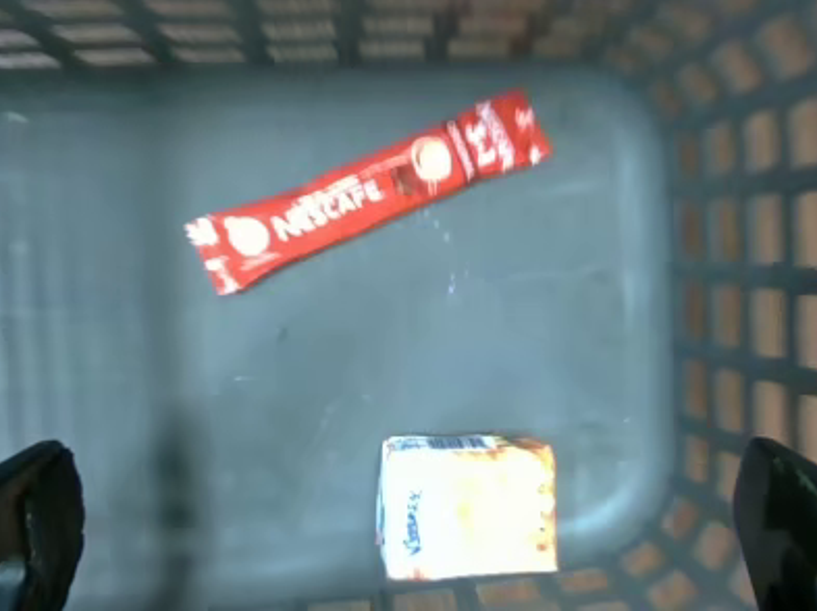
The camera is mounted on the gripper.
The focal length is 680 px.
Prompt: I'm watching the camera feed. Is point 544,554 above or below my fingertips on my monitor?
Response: below

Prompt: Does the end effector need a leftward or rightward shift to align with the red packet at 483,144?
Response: right

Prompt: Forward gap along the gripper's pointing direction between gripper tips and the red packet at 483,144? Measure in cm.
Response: 21.6

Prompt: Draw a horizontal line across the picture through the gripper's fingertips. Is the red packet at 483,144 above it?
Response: yes

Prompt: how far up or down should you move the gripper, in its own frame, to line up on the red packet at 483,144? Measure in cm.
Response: down: 2.2

